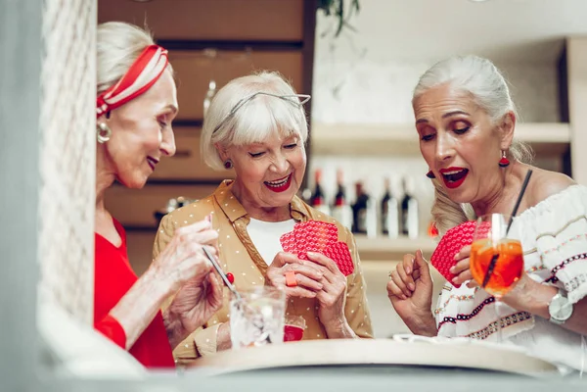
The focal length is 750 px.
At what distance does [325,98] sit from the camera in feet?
15.1

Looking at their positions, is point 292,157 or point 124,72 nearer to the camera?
point 124,72

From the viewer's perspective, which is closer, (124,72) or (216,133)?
(124,72)

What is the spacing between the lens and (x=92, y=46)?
1165mm

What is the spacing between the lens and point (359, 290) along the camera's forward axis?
2.23 meters

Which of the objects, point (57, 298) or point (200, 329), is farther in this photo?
point (200, 329)

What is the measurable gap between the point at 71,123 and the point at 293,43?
2.20 meters

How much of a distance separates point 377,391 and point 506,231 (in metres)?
0.81

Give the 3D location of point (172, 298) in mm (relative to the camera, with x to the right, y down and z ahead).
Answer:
(-304, 257, 1889)

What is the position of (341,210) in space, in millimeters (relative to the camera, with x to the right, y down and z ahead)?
(281, 82, 4355)

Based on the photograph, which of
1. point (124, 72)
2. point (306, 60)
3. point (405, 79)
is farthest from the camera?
point (405, 79)

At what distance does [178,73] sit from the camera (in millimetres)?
3418

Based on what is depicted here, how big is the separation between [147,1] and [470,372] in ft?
7.65

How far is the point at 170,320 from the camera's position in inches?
66.3

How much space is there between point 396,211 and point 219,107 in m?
2.33

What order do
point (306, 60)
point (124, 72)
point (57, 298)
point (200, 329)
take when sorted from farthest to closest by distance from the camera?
point (306, 60)
point (200, 329)
point (124, 72)
point (57, 298)

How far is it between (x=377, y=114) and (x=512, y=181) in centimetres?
270

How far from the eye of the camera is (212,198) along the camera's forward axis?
231 centimetres

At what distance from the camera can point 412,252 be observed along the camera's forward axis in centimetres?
414

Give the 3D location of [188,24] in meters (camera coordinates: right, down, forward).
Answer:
(-0.44, -0.71, 3.12)

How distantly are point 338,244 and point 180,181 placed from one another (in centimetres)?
211

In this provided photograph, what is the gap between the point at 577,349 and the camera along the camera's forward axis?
169 cm

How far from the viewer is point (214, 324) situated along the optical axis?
6.64 ft
